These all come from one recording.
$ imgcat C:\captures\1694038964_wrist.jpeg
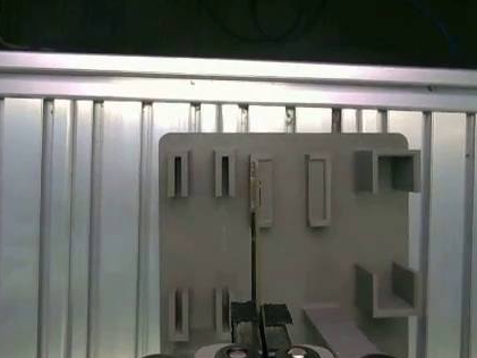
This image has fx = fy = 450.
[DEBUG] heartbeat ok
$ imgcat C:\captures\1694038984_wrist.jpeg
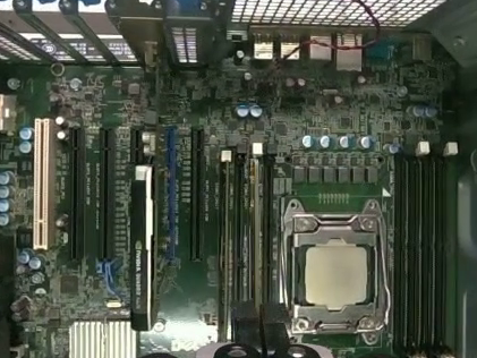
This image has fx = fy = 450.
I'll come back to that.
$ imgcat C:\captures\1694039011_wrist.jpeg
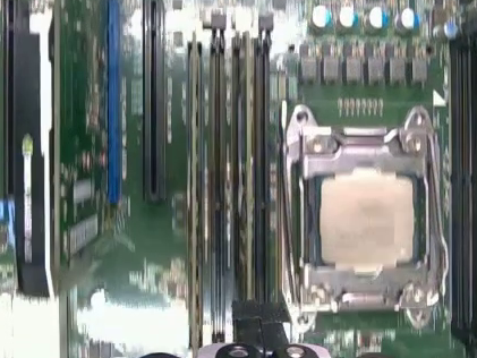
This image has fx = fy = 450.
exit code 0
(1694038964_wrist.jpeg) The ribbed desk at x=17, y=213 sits 361 millimetres from the camera.
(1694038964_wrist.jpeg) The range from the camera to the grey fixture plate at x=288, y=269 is 375 millimetres.
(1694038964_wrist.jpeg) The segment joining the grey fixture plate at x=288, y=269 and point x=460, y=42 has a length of 1134 millimetres.
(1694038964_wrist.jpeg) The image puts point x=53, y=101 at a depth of 359 millimetres.
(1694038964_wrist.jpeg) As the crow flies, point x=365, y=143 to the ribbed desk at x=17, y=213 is 291 millimetres.
